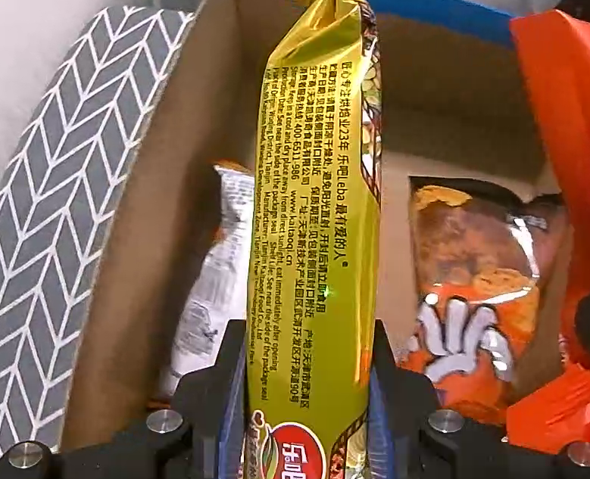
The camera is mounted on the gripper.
**Question:** So how far away from us is the cardboard box @ (167,127) in this picture (cm)? Leave out the unit.
**Answer:** 20.1

**Question:** Between the cardboard box @ (167,127) and the surface at (409,303), how far is it (cm)? Leave out the unit.
**Answer:** 16.7

**Question:** Give me the range from the camera to the surface at (407,190). In cm, please. Leave out the unit.
**Answer:** 28.6

**Question:** Of the surface at (102,379) and the surface at (416,74), which has the smaller depth?
**Answer:** surface at (102,379)

**Question:** Pick the farther one: the surface at (311,94) or the surface at (254,37).
**Answer:** surface at (254,37)

